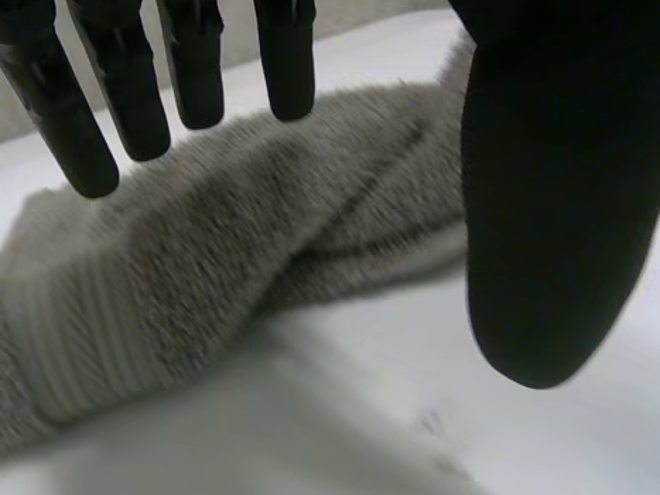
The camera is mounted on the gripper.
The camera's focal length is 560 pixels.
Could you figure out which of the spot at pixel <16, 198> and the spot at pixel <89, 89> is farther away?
spot at pixel <89, 89>
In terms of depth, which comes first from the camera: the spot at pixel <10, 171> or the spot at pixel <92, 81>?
spot at pixel <10, 171>
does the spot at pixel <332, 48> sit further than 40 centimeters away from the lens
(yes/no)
Yes
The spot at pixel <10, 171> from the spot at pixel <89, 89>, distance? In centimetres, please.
22.5
